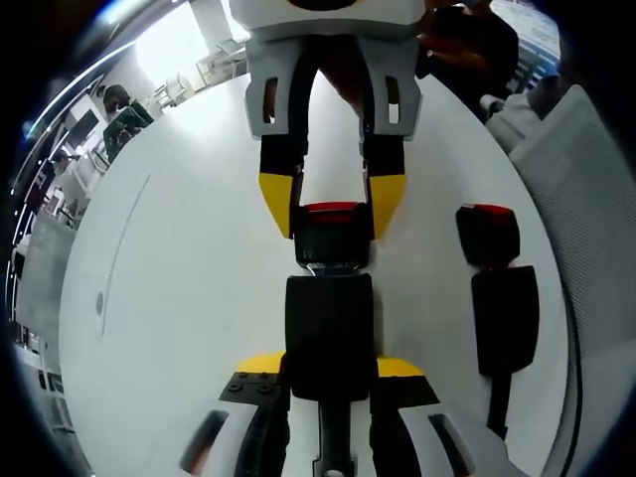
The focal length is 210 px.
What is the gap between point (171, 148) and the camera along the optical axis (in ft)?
0.899

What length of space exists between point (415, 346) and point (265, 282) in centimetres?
11.6

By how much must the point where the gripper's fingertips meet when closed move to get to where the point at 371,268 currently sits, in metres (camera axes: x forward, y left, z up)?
(0.030, -0.027, 0.048)

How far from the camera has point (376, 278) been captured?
0.469 feet

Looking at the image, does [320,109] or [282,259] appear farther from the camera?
[320,109]

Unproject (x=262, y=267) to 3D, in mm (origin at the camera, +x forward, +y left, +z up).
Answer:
(156, 50, -11)

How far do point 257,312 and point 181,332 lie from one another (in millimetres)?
81

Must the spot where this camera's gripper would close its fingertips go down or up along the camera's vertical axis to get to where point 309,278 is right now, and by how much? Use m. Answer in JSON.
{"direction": "up", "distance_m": 0.045}

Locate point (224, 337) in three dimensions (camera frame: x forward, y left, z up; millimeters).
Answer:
(137, 79, -64)

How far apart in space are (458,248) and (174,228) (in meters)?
0.278

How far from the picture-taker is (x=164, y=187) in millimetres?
224

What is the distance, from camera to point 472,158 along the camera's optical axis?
0.588 ft

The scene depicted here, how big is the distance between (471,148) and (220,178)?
0.977 ft

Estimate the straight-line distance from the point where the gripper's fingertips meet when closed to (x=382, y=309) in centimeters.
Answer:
4.3

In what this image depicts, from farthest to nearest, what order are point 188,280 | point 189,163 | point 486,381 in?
point 189,163 → point 188,280 → point 486,381

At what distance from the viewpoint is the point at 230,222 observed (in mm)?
178

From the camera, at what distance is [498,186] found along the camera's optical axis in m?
0.162

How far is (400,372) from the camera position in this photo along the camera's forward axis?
80mm

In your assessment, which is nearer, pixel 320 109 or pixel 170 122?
pixel 320 109

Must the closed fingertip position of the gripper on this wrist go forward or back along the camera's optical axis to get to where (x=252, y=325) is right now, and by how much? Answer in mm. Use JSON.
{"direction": "forward", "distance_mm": 24}

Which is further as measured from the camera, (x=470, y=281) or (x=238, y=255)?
(x=238, y=255)

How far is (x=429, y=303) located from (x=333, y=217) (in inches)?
3.48

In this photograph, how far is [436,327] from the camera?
0.407 ft

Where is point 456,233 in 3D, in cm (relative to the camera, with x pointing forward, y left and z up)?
(14.8, -10.4, 1.7)

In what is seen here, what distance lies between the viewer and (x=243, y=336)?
0.449ft

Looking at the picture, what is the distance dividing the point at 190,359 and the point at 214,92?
2.034ft

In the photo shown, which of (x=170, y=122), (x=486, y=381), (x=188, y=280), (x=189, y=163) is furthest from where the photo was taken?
(x=170, y=122)
